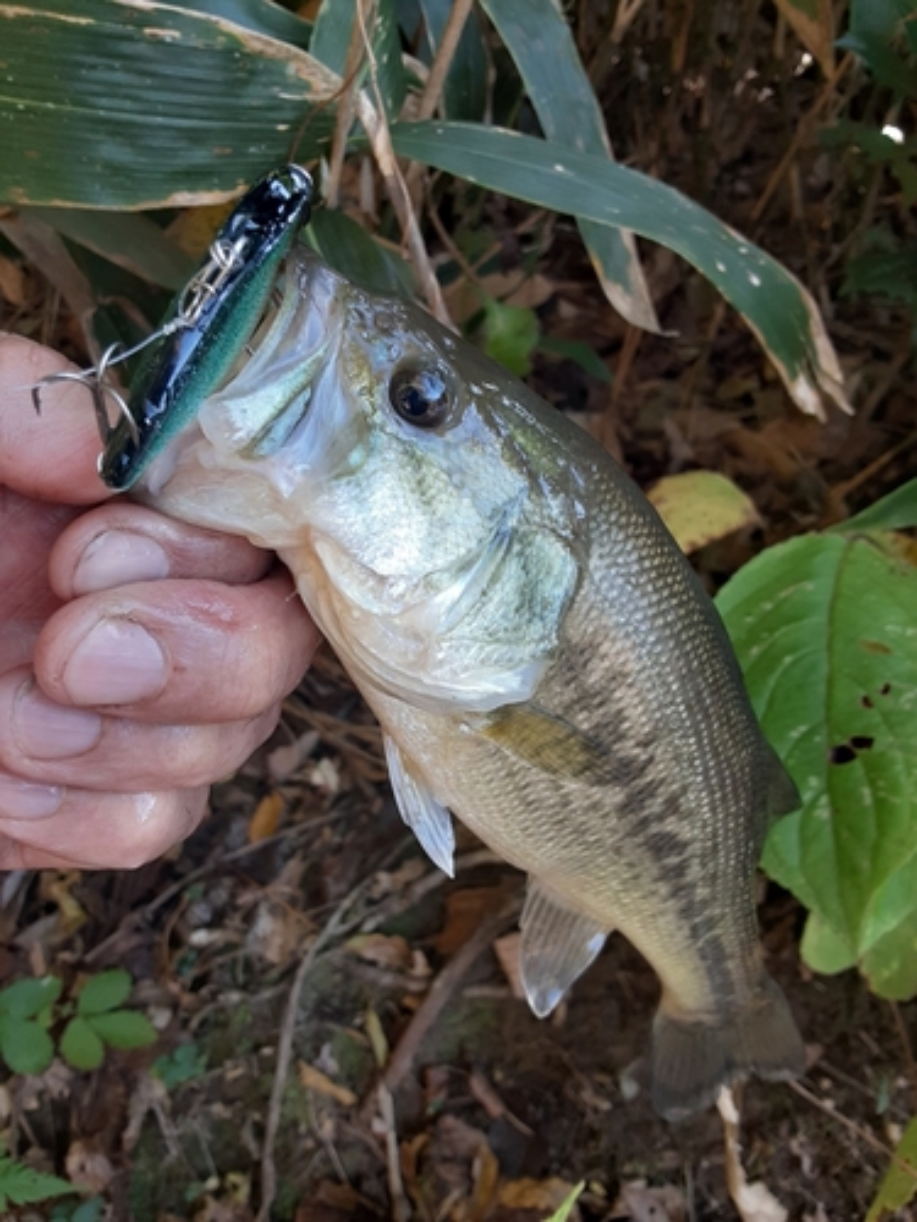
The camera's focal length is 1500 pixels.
[INFO] the green leaf at (651, 221) depth from viewpoint: 46.0 cm
[INFO] straight-line distance the fishing lure at (196, 328) to the green leaf at (651, 221): 20.2 cm
[INFO] the fishing lure camera distance: 30.4 cm
[INFO] the surface at (507, 822) depth (from camera): 44.5 cm
[INFO] closest to lens, the surface at (879, 790) or the surface at (558, 680): the surface at (558, 680)
[INFO] the surface at (507, 822) / the surface at (514, 807) distance: 0.9 cm
